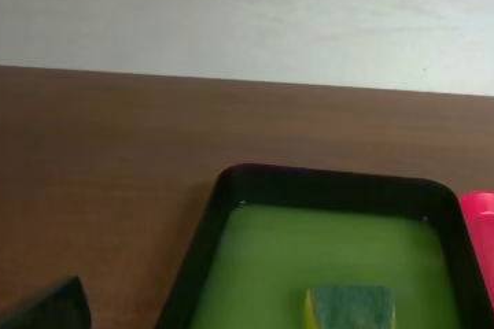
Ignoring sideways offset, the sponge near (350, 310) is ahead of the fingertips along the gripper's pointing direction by 11.9 cm.
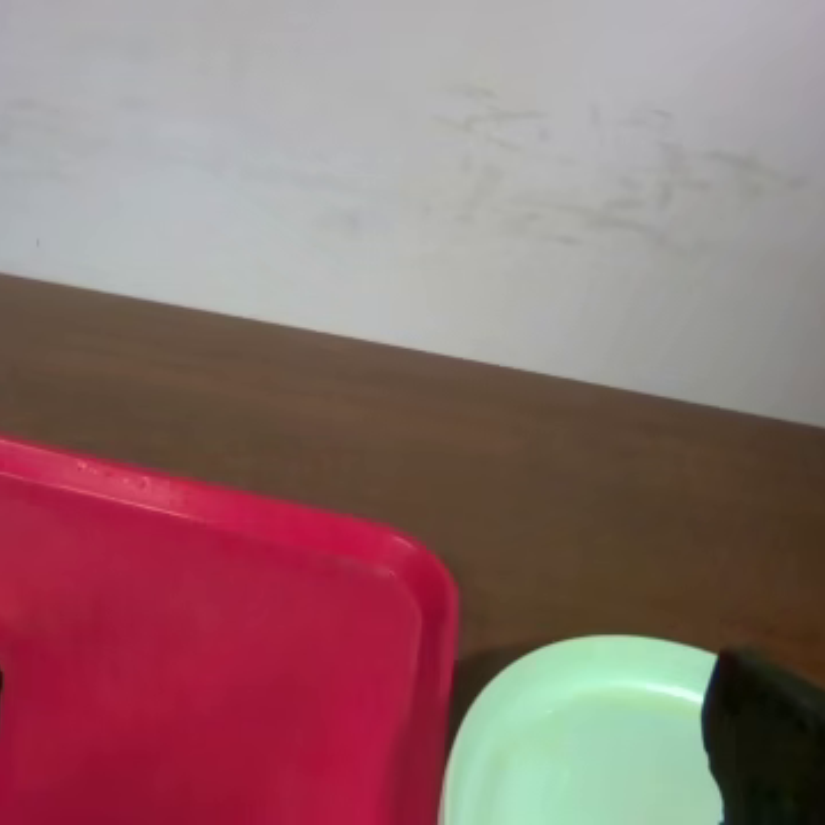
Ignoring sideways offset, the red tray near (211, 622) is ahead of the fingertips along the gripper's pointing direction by 18.6 cm.
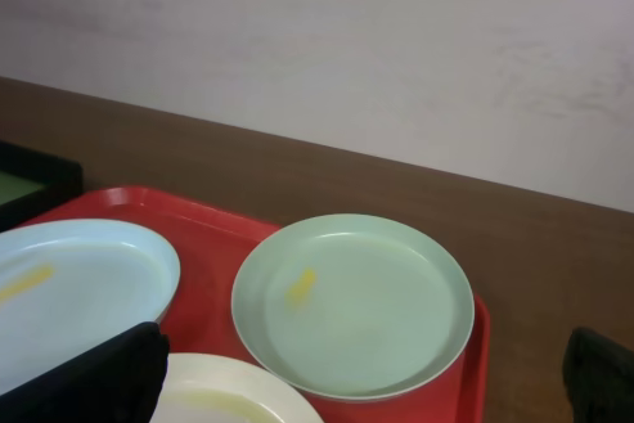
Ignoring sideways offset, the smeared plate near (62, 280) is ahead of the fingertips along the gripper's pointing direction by 20.1 cm.
